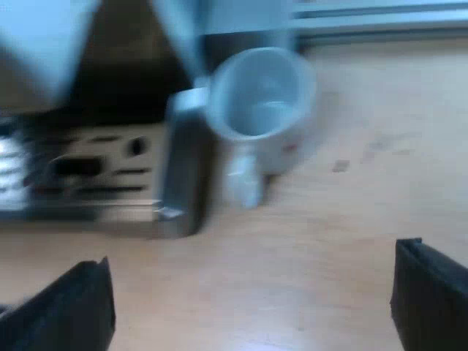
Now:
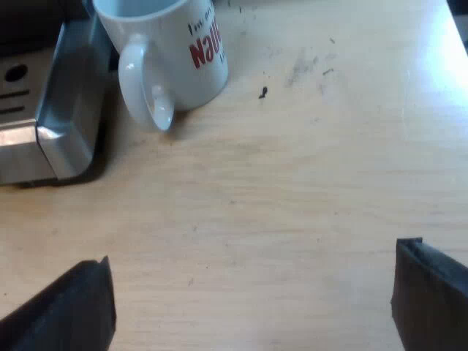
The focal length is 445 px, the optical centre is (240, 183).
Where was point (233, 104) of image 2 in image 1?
[312, 174]
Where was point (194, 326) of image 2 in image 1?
out of view
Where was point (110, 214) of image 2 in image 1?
[208, 269]
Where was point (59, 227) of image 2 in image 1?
[168, 274]
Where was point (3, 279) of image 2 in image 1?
[128, 313]
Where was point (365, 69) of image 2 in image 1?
[438, 156]
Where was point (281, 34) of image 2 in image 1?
[361, 100]
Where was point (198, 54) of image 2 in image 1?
[288, 148]
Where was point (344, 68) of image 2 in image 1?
[418, 151]
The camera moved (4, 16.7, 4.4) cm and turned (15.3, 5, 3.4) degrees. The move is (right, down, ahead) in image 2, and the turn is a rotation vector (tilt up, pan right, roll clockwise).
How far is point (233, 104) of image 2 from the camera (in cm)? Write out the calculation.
Same point in image 1: (312, 174)
Lens distortion: small
Corrected for the turn = (312, 174) rotated by (-15.3, -5, -3.4) degrees = (277, 291)
Disparity in y = 291 − 104 = 187 px
Pixels from centre = 291 − 183 = 108 px
Depth = (focal length × move down − pixels from centre × move ahead) ÷ disparity = (445 × 16.7 − 108 × 4.4) ÷ 187 = (7431.5 − 475.2) ÷ 187 = 6956.3 ÷ 187 = 37.2 cm
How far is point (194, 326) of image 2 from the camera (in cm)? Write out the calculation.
Same point in image 1: out of view, so can't triangulate
Depth by eye ≈ 28.0 cm
